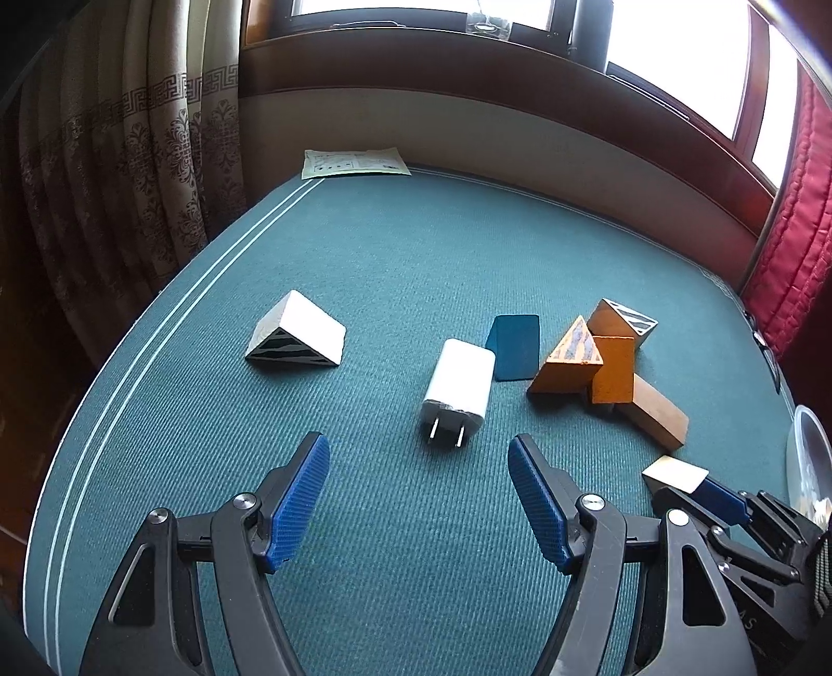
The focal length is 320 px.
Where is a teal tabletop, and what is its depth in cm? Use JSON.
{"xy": [416, 250], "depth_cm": 26.4}
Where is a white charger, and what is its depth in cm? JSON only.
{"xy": [459, 385], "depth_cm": 15.3}
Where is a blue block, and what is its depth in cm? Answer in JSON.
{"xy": [515, 346], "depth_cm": 18.4}
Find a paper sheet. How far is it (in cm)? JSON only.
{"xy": [353, 162], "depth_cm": 38.5}
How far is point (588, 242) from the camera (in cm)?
33.4
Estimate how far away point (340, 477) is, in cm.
13.7
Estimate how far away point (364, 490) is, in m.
0.135
